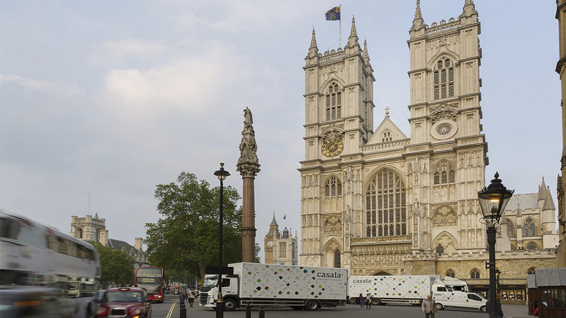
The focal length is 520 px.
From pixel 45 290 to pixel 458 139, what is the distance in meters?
50.7

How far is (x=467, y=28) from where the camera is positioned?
56.8m

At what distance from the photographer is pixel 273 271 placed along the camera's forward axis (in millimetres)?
29125

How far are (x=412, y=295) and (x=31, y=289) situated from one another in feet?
109

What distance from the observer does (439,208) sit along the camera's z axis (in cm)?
5434

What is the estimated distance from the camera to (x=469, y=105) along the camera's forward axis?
180 feet

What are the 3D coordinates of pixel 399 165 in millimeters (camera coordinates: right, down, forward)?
(12815, 670, 57750)

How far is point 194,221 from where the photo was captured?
51094 mm

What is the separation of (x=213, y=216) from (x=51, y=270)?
38.8m

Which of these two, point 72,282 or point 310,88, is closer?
point 72,282

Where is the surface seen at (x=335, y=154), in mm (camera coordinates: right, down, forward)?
(6251, -524, 62094)

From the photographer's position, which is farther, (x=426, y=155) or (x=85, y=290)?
(x=426, y=155)

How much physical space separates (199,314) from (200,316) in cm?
139

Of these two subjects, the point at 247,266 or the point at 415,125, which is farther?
the point at 415,125

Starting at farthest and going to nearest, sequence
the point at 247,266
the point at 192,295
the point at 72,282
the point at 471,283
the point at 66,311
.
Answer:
the point at 471,283, the point at 192,295, the point at 247,266, the point at 72,282, the point at 66,311

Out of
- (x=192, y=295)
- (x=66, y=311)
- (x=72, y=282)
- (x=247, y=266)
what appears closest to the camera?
(x=66, y=311)

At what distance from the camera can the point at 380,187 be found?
5891 cm

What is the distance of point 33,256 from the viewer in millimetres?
12328

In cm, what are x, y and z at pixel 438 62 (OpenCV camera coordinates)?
(1732, -1077, 5838)

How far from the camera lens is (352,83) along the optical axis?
62094mm

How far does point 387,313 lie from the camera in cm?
2738

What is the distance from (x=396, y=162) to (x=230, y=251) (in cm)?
2097

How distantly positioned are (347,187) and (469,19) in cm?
2264
